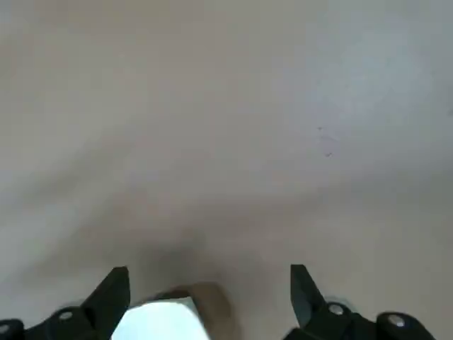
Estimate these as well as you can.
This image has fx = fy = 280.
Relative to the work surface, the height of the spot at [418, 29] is 0.000 metres.
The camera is 0.296 metres above the work surface.
